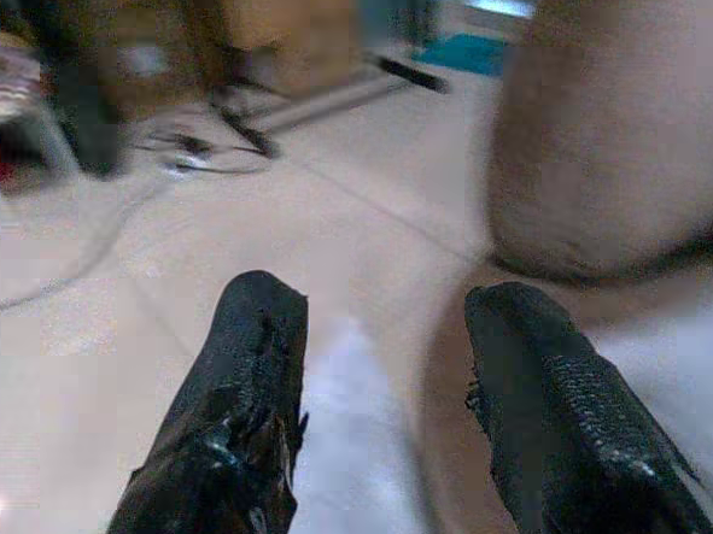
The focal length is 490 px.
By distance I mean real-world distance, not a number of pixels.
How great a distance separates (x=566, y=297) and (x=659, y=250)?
97 mm

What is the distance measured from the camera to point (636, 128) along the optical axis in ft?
1.21

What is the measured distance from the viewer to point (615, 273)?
44.0 centimetres

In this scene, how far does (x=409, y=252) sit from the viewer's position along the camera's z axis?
3.397 feet

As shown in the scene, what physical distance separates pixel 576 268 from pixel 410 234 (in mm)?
656

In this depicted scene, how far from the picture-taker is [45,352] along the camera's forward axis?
3.007 feet

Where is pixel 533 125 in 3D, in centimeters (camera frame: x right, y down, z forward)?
(13.8, -11.0, 38.1)

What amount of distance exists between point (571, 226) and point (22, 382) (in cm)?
93.7

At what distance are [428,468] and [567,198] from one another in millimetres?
234

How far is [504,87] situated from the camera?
15.55 inches

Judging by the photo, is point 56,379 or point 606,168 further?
point 56,379

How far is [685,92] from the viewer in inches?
14.49

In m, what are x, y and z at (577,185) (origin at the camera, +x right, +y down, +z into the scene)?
(0.174, -0.065, 0.387)

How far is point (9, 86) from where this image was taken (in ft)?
3.70

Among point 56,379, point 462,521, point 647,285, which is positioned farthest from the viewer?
point 56,379

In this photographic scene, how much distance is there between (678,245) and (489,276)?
169 mm

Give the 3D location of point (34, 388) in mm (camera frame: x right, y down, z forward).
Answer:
(-569, 215, 863)

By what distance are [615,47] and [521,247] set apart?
0.566 feet

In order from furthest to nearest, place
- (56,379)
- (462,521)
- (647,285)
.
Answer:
(56,379), (647,285), (462,521)

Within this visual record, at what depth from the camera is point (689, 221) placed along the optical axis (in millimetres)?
434

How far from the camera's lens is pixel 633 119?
14.45 inches

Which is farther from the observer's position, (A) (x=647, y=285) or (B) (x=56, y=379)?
(B) (x=56, y=379)
